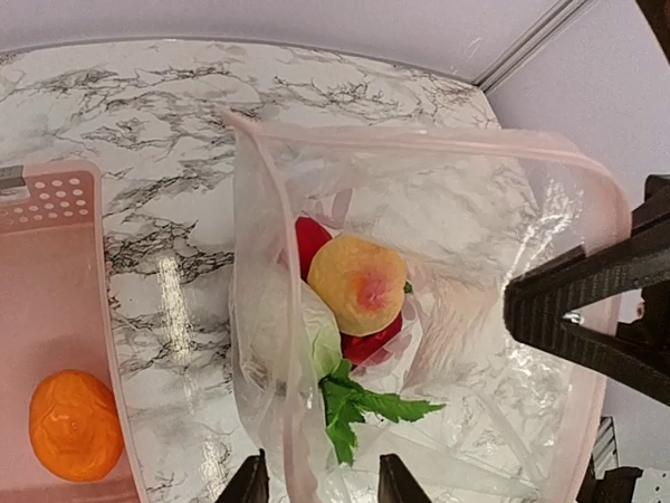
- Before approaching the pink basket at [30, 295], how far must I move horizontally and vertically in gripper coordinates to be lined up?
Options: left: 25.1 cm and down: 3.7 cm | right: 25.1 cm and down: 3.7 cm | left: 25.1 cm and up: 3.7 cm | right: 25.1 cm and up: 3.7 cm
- left: 25.1 cm and down: 3.7 cm
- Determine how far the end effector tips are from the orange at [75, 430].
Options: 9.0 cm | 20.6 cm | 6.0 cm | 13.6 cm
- 20.6 cm
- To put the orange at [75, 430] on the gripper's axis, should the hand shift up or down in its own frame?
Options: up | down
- down
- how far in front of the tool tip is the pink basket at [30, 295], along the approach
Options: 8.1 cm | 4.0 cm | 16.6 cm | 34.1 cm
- 16.6 cm
